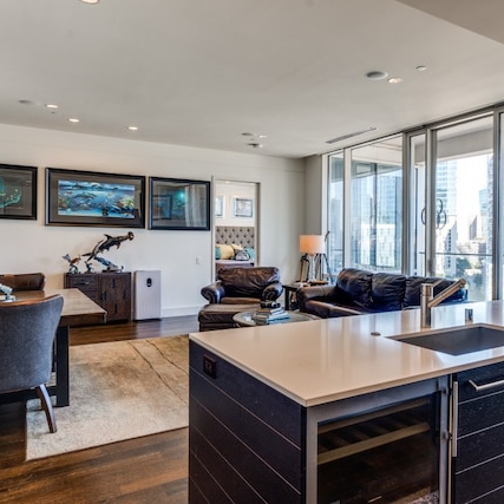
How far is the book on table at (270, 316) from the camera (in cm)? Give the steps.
Edge pixels: (250, 317), (290, 315)
True span ≈ 33.2 cm
Span in the image = √((290 - 250)² + (317 - 315)²) = 40 px
Focal length ≈ 440 px
Distance = focal length × true span / span in the image = 440 × 33.2 / 40 = 365.2 cm
